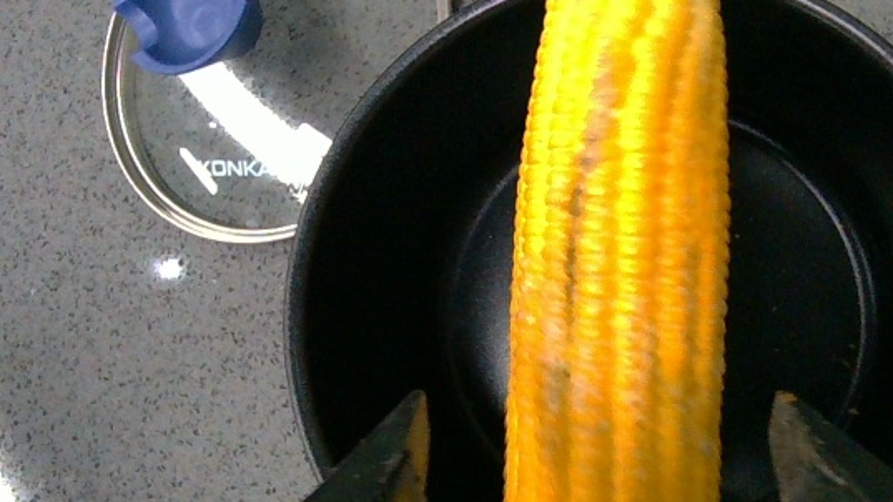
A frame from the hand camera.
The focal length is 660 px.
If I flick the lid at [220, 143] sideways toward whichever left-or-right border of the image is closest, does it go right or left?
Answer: left
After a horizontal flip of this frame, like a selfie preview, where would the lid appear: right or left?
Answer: right
